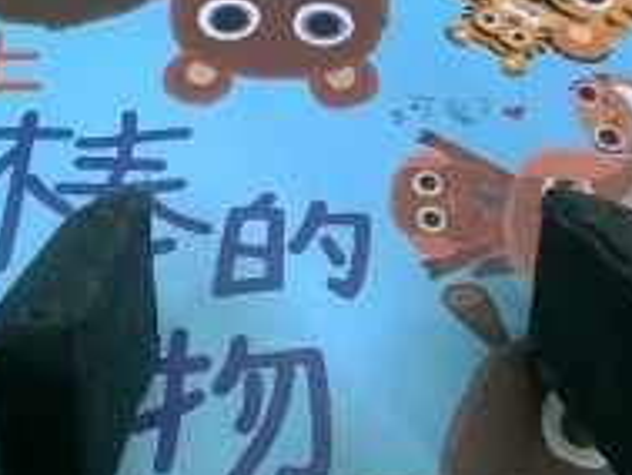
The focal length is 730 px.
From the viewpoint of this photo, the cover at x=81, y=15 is 14 centimetres away.
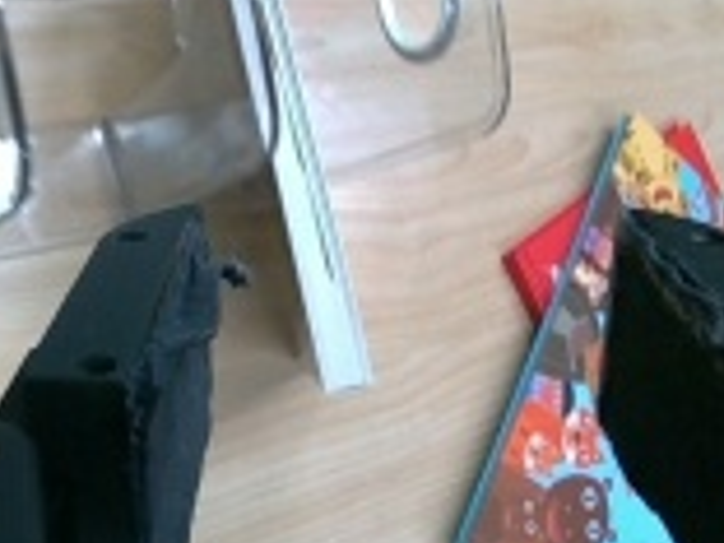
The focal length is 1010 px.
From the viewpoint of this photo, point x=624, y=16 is 61 centimetres away.
